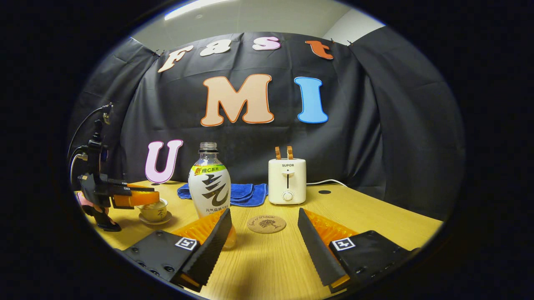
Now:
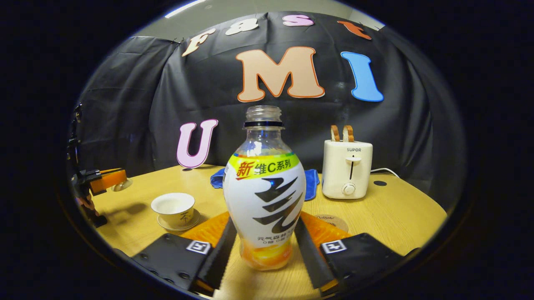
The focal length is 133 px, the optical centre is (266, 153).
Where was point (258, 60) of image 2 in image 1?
[221, 87]
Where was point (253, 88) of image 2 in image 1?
[214, 114]
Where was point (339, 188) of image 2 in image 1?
[280, 195]
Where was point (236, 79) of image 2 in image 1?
[201, 104]
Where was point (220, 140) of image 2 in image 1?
[184, 159]
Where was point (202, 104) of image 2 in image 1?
[170, 124]
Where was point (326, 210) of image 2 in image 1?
[271, 212]
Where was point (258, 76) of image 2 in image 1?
[219, 102]
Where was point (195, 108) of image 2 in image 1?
[163, 127]
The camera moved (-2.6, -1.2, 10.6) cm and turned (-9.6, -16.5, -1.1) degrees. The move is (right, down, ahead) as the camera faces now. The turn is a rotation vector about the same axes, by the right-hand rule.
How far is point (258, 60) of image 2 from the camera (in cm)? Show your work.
Same point in image 1: (221, 87)
Lens distortion: too large to triangulate
Estimated depth ≈ 54.9 cm
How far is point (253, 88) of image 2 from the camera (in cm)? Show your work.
Same point in image 1: (214, 114)
Lens distortion: too large to triangulate
Estimated depth ≈ 59.2 cm
